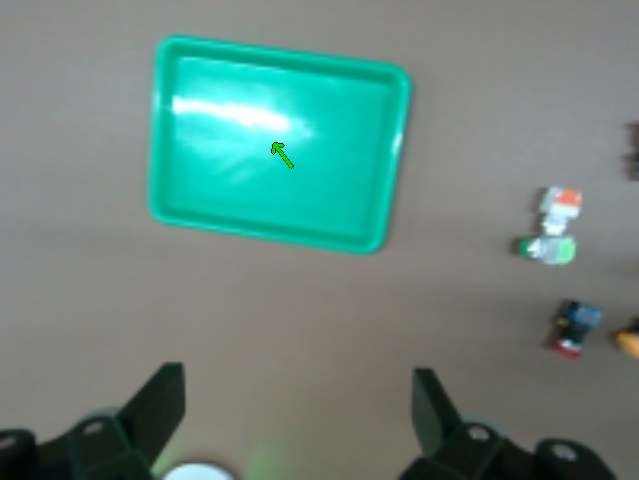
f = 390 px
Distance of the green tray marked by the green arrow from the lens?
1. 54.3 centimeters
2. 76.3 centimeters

1

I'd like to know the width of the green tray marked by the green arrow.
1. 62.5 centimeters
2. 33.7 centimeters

2

